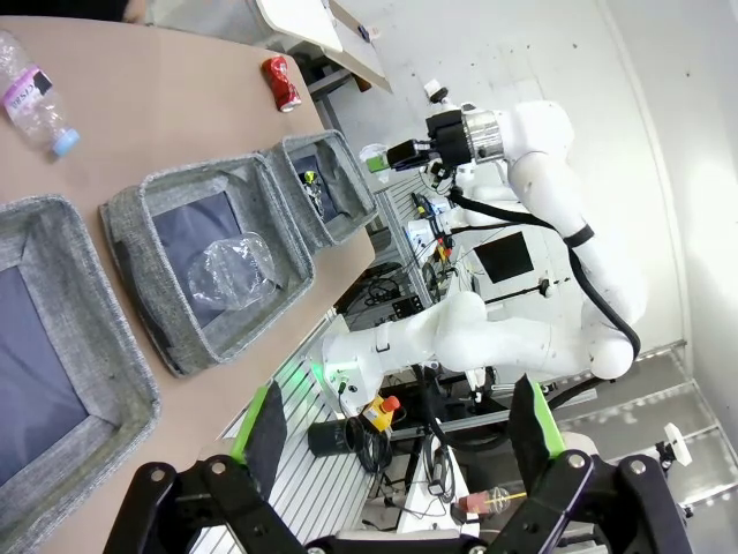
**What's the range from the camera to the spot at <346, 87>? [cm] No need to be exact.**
about 332 cm

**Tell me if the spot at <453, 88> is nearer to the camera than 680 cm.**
yes

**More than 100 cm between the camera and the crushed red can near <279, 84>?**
no

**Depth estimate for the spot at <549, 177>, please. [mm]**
about 584 mm

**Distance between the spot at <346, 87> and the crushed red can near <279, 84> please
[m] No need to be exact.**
about 2.78 m

